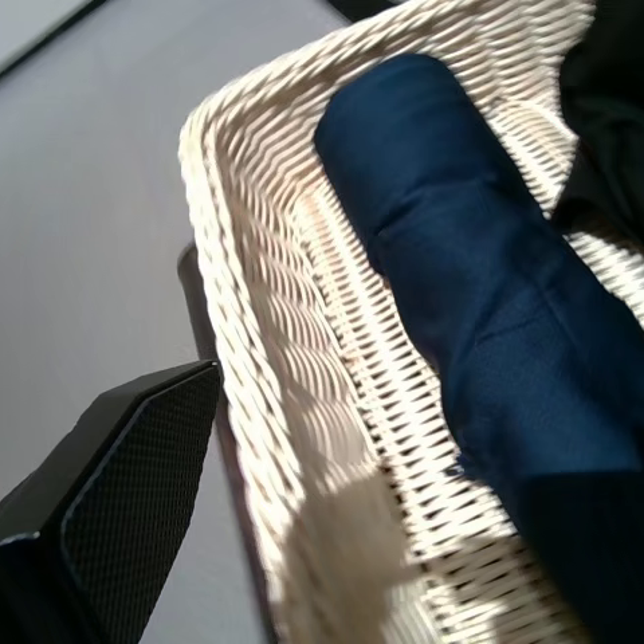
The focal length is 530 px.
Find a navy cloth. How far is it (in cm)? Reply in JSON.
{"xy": [557, 405], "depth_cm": 14.4}
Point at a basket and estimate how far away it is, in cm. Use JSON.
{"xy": [384, 549], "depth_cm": 16.7}
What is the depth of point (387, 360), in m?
0.22
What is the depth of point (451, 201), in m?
0.18
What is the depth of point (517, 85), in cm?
27.1
